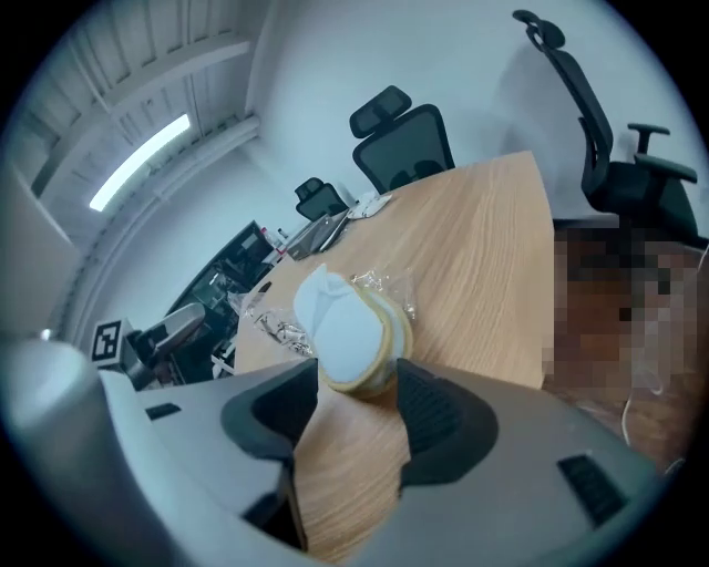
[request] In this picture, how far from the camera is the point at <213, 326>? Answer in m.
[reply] The camera is 2.46m from the point at <213, 326>.
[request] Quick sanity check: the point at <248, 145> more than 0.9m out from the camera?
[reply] Yep
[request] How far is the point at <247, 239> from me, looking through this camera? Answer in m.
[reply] 2.58m, roughly.
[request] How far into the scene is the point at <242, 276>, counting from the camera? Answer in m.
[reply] The point at <242, 276> sits about 2.59m away.
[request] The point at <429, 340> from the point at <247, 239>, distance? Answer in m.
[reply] Estimated: 3.20m.
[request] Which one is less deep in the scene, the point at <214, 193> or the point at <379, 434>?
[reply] The point at <379, 434> sits closer.
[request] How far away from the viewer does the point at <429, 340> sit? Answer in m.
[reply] I'd estimate 0.14m.
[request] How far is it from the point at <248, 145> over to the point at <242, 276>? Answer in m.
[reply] Best guess: 2.26m.
